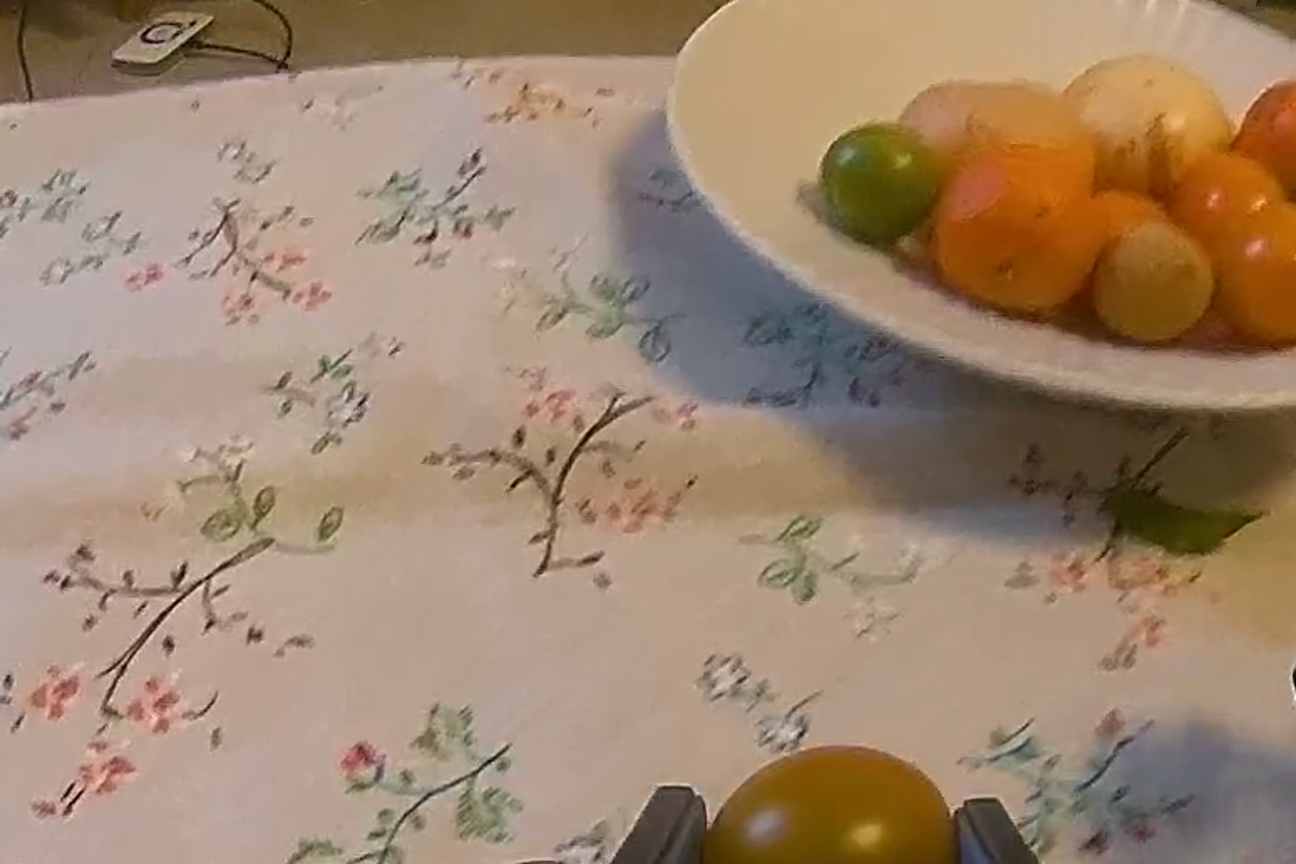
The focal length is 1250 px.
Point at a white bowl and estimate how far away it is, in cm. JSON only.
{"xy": [822, 51], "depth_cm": 33.1}
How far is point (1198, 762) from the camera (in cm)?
22.8
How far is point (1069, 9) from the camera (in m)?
0.361
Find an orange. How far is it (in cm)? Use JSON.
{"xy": [1286, 278], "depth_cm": 25.5}
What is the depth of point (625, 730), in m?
0.213
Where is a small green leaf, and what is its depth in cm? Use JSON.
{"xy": [1137, 513], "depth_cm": 27.1}
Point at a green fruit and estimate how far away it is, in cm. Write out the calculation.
Location: (878, 180)
Edge pixels: (852, 237), (906, 129)
Apparent size = √((906 - 852)² + (237 - 129)²) = 121 px
Actual size ≈ 2.8 cm
Depth = focal length × actual size / apparent size = 1250 × 2.8 / 121 = 28.9 cm
